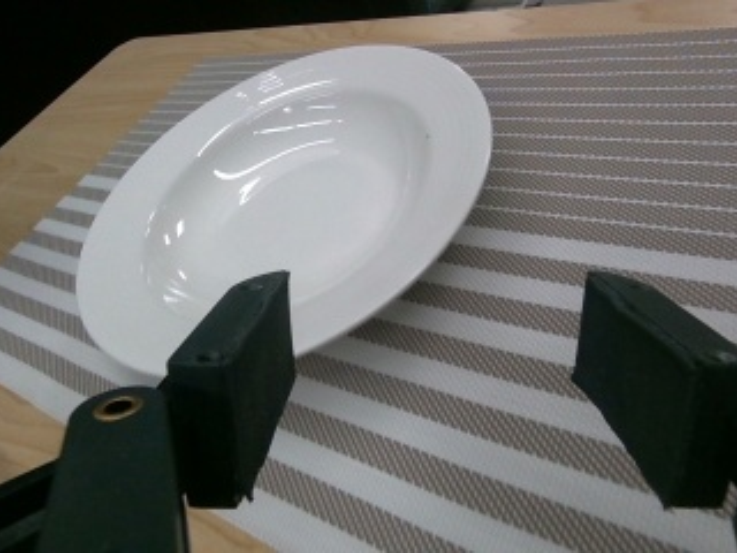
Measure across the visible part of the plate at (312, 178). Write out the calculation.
True size ≈ 20.2 cm
Edges: (95, 338), (473, 86)
Size in the image = √((473 − 95)² + (338 − 86)²) = 454 px
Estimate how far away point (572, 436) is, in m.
0.164
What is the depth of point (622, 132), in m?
0.236
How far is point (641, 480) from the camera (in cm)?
15.0
